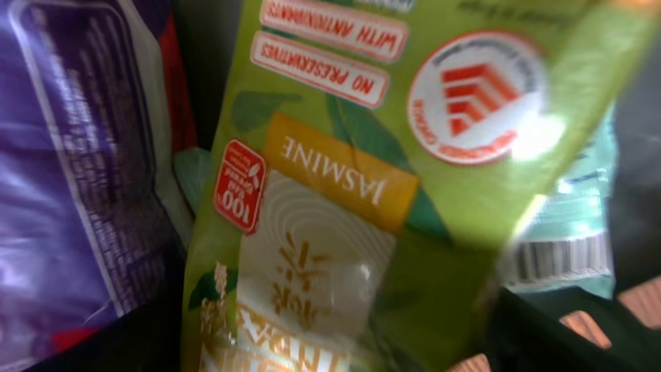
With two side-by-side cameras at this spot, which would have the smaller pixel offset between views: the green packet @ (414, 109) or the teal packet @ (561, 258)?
The teal packet.
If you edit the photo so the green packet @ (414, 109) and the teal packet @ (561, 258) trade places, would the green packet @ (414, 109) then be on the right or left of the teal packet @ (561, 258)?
Right.
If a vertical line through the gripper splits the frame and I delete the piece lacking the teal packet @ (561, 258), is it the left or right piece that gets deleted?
Left.
